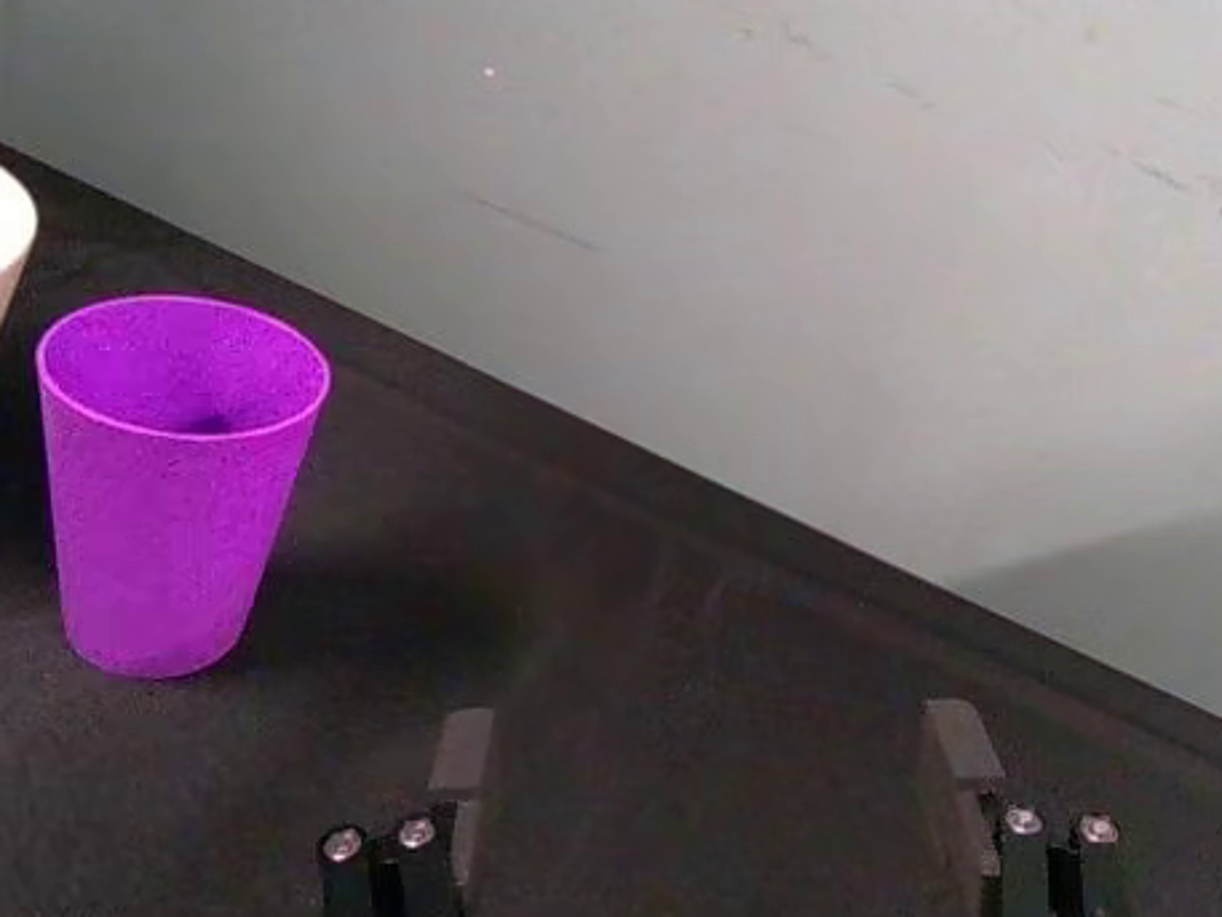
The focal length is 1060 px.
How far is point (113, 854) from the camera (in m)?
0.230
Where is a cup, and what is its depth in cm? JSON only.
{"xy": [177, 402], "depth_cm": 29.4}
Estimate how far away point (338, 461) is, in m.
0.379
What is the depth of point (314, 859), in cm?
24.5
